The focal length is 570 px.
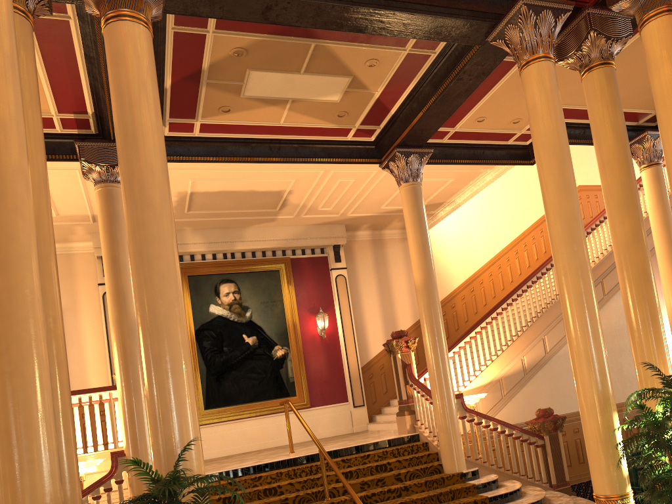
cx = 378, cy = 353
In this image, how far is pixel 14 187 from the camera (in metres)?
3.19

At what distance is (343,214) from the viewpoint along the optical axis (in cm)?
1252

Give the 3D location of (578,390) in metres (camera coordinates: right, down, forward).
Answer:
(1.98, 0.37, 5.69)

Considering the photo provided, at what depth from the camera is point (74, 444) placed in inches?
155

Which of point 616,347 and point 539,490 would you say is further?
point 616,347

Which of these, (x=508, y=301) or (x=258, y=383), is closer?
(x=508, y=301)

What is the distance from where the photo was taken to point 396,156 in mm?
8630

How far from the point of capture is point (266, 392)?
12.4 meters

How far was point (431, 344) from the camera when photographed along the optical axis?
857cm

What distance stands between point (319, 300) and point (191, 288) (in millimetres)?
2813

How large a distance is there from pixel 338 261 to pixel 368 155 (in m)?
4.49

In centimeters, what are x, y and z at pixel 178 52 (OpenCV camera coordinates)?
(-222, -323, 612)

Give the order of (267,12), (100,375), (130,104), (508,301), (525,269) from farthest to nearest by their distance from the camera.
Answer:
1. (525,269)
2. (100,375)
3. (508,301)
4. (267,12)
5. (130,104)

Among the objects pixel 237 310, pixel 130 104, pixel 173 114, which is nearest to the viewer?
pixel 130 104

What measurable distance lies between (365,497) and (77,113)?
240 inches

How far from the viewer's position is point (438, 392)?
852 cm

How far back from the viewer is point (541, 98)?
5.81 m

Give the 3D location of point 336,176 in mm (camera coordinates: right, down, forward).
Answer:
(-845, -3229, 10383)

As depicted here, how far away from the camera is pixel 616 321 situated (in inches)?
462

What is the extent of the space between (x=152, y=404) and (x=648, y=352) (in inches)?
188

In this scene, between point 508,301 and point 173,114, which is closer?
point 173,114

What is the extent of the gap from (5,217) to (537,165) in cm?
476

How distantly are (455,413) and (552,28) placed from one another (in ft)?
16.5
